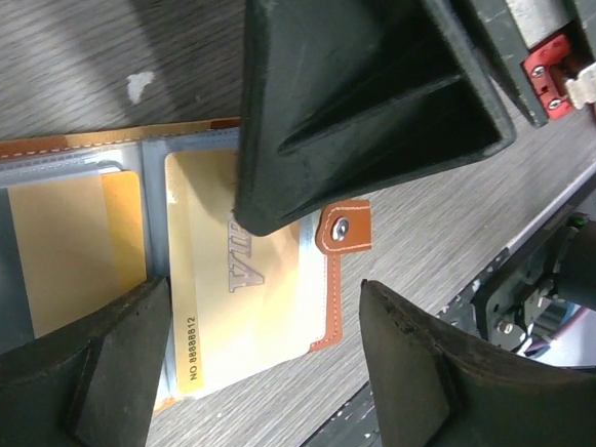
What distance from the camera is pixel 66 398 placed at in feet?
0.23

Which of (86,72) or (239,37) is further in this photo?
(239,37)

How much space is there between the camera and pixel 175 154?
0.428ft

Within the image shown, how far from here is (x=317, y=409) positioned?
22.7 cm

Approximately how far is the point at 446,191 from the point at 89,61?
188 mm

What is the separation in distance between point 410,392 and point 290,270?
0.266 feet

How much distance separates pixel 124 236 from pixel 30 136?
37mm

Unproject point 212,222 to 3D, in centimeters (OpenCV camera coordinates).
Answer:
(-2.8, 0.0, 14.4)

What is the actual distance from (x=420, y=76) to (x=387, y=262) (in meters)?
0.14

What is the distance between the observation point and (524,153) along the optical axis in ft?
0.94

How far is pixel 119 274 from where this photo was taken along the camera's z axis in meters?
0.13

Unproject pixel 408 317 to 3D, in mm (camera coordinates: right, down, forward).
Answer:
(26, 22, 105)

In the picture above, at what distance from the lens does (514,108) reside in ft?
0.85

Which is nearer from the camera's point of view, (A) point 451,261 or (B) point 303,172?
(B) point 303,172

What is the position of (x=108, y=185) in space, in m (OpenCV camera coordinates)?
(-0.054, -0.011, 0.122)

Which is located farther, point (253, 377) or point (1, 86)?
point (253, 377)

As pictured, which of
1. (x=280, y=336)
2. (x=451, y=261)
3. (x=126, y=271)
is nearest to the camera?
(x=126, y=271)

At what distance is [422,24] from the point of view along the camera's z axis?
0.309 feet

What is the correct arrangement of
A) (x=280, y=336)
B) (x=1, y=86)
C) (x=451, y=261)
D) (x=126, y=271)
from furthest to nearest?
(x=451, y=261)
(x=280, y=336)
(x=126, y=271)
(x=1, y=86)

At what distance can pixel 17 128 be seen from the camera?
113mm

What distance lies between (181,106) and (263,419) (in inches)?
5.75

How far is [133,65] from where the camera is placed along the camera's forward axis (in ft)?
0.42

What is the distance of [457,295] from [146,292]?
21.8cm
